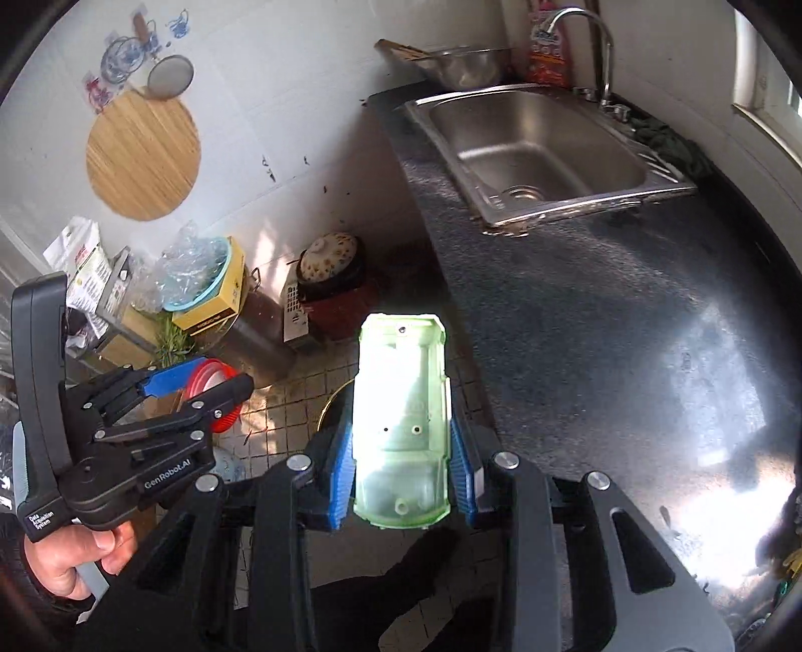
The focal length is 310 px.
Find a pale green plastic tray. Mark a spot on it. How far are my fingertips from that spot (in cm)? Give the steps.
Where the fingertips would meet: at (406, 412), depth: about 12.9 cm
Pale green plastic tray: at (402, 388), depth: about 10.5 cm
Ahead = object depth - fingertip depth = 10.5 - 12.9 = -2.4 cm
Right of the fingertips: about -0.2 cm
Down from the fingertips: about -1.6 cm
Total distance = sqrt(ahead^2 + right^2 + down^2) = sqrt((-2.4)^2 + (-0.2)^2 + (-1.6)^2) = 2.9 cm
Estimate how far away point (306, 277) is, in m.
1.033
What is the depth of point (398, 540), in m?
0.823
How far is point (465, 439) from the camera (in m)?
0.085
